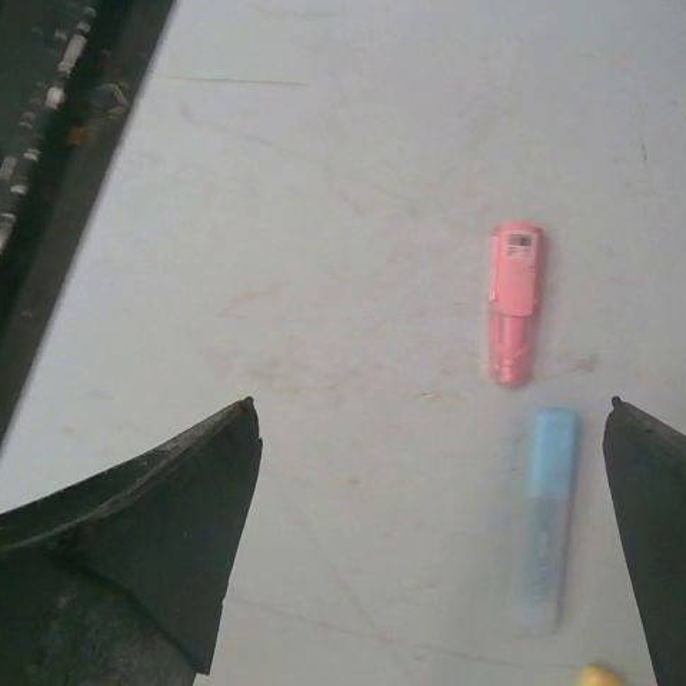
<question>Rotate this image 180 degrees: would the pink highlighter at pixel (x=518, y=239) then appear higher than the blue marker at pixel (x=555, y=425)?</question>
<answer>No</answer>
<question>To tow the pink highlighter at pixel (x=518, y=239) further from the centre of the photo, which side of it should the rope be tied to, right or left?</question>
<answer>Right</answer>
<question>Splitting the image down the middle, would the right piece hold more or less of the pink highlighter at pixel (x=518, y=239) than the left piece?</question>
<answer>More</answer>
